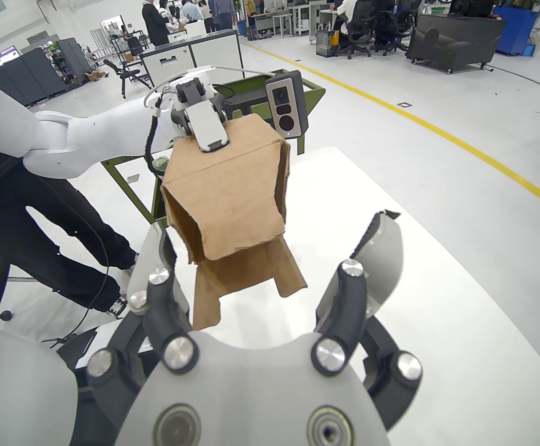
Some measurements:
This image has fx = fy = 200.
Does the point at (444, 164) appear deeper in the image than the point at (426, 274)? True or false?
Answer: True.
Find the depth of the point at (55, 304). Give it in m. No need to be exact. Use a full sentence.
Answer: From the viewpoint of this photo, the point at (55, 304) is 1.1 m away.
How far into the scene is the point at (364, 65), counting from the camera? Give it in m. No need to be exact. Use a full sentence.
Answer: From the lens, the point at (364, 65) is about 3.1 m away.
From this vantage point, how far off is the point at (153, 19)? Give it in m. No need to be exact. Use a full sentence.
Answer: In camera coordinates, the point at (153, 19) has a depth of 2.7 m.
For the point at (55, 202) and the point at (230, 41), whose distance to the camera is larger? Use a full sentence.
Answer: Comparing how far the point at (55, 202) and the point at (230, 41) are from the camera, the farther is the point at (230, 41).
